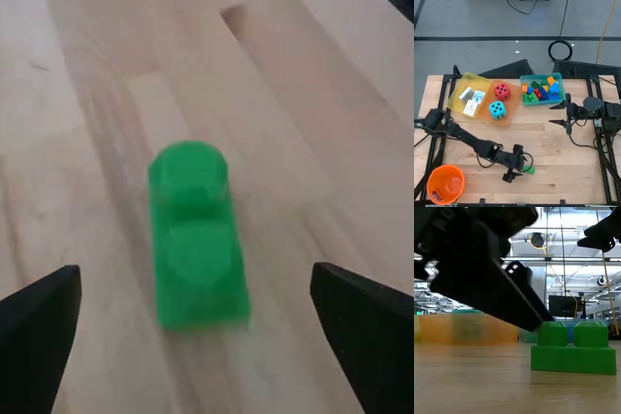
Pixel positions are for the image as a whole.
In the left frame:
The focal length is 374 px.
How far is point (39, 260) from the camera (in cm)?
16.0
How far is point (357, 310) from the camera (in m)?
0.09
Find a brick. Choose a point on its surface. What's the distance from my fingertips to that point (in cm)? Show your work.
Where the fingertips would meet: pixel (194, 276), depth ≈ 11.0 cm
Brick: pixel (193, 246), depth ≈ 12.5 cm
Ahead = object depth - fingertip depth = 12.5 - 11.0 = 1.5 cm
Right of the fingertips ≈ 0.1 cm
Down from the fingertips ≈ -0.7 cm
Straight-line distance = √(ahead² + right² + down²) = √(1.5² + 0.1² + (-0.7)²) = 1.7 cm
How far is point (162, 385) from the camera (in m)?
0.13
